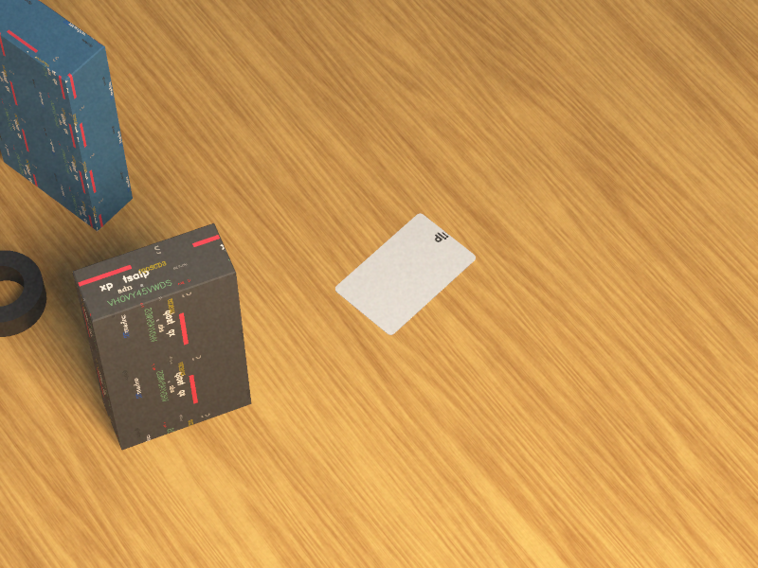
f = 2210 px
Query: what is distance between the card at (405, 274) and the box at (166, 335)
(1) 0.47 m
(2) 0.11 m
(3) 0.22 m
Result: 3
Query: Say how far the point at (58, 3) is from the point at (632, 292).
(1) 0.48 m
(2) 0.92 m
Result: 1
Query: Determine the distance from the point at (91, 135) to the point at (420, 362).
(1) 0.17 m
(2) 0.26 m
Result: 2
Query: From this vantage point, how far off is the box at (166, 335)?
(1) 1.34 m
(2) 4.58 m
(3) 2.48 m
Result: 1
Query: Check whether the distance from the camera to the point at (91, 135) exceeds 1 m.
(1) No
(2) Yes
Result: 2
